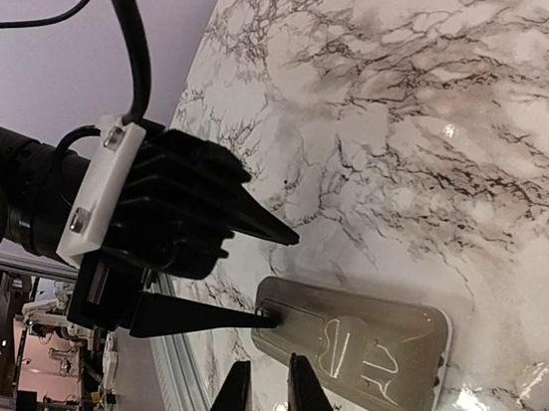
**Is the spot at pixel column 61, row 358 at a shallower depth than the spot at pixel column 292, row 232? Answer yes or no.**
No.

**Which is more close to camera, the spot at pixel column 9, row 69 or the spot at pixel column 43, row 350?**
The spot at pixel column 9, row 69, it seems.

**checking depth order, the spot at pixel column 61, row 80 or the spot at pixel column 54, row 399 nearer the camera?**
The spot at pixel column 61, row 80 is nearer the lens.

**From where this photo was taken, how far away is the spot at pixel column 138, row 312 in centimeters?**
About 13.5 centimetres from the camera.

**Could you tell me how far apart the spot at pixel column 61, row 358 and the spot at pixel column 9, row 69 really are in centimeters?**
They're about 390.7 centimetres apart.

